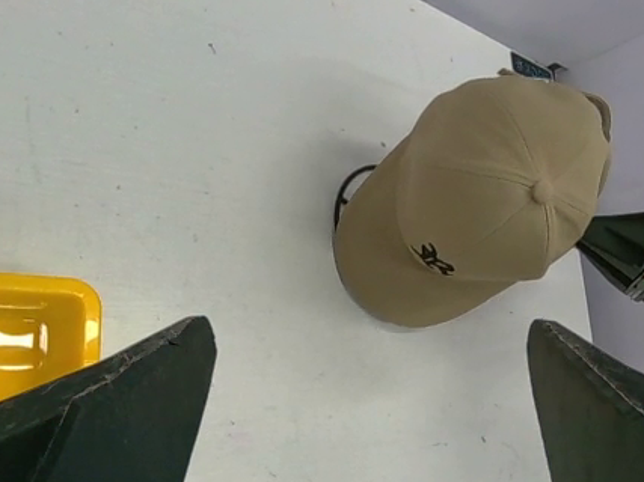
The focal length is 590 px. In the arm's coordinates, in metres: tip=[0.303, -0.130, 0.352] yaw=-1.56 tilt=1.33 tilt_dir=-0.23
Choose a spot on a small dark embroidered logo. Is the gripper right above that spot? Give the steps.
Small dark embroidered logo: pixel (436, 258)
Where the gripper would land: (25, 418)
Error right in the picture ≈ 0.240 m
Error up in the picture ≈ 0.135 m
Picture right, in the arm's axes = (cos(yaw), sin(yaw)) = (cos(-1.56), sin(-1.56)) = (0.011, -1.000)
Picture up, in the arm's axes = (-sin(yaw), cos(yaw)) = (1.000, 0.011)
Move = error right × picture right + error up × picture up = 0.240 × (0.011, -1.000) + 0.135 × (1.000, 0.011) = (0.138, -0.239) m
Goal = tip + move = (0.303, -0.130) + (0.138, -0.239) = (0.441, -0.369) m
Length of the move = √(0.138² + (-0.239)²) = 0.276 m
Lined up (within 0.02 m)? 0.276 ≥ 0.02, so no
